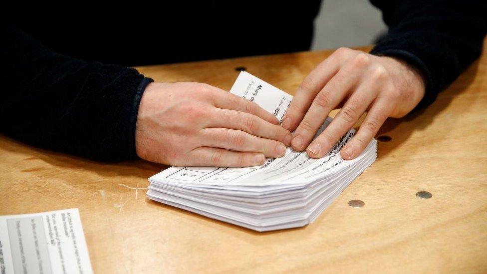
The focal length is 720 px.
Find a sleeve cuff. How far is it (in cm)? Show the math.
Location: (134, 115)
Endpoints: (129, 157), (144, 77)
Size in the image = √((144 - 129)² + (157 - 77)²) = 81 px
True size ≈ 9.0 cm
Distance from the camera = focal length × true size / size in the image = 720 × 9.0 / 81 = 80.0 cm
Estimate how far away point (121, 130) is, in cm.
79.4
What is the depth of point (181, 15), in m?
1.071
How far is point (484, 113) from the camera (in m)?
0.927
